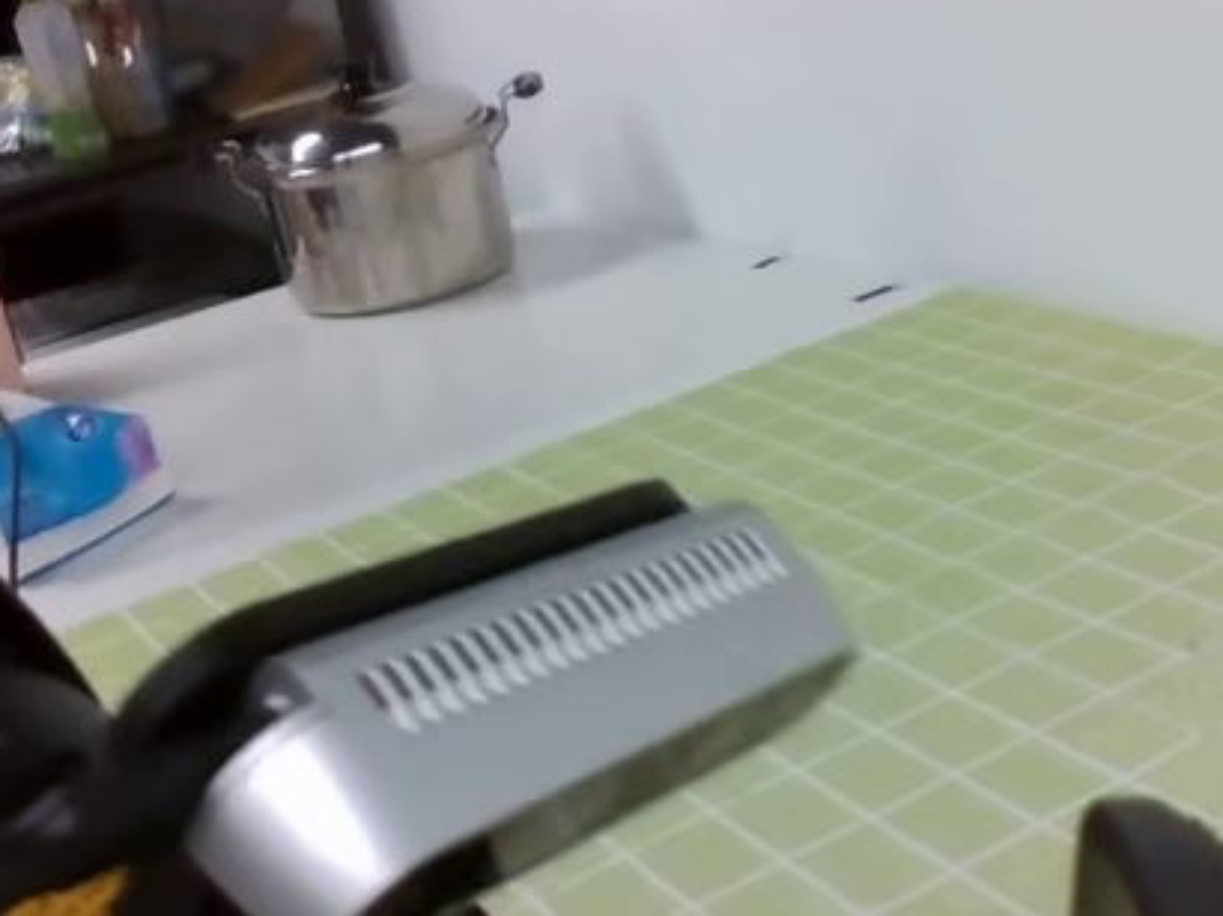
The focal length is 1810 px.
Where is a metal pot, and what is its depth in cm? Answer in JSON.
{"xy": [386, 198], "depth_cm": 143.6}
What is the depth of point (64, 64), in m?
2.00
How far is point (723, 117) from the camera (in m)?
1.43
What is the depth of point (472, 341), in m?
1.33
